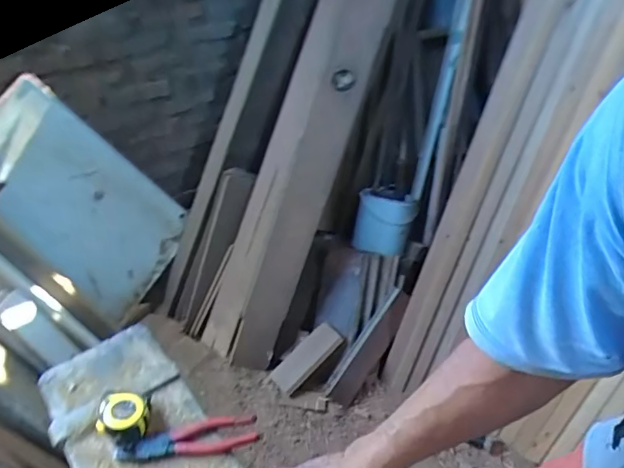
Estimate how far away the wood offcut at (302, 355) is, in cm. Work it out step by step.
Opposite edges: (334, 328), (277, 387)
Real size parallel to the image plane: about 23.4 cm
Size in pixels = sqrt((334 - 277)^2 + (387 - 328)^2) = 82 px
Focal length: about 500 px
Depth = focal length * real size / size in pixels = 500 * 23.4 / 82 = 142.7 cm
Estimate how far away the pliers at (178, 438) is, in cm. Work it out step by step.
Opposite edges: (114, 457), (260, 433)
Real size parallel to the image plane: about 20.7 cm
Size in pixels = sqrt((260 - 114)^2 + (457 - 433)^2) = 148 px
Depth = focal length * real size / size in pixels = 500 * 20.7 / 148 = 69.9 cm
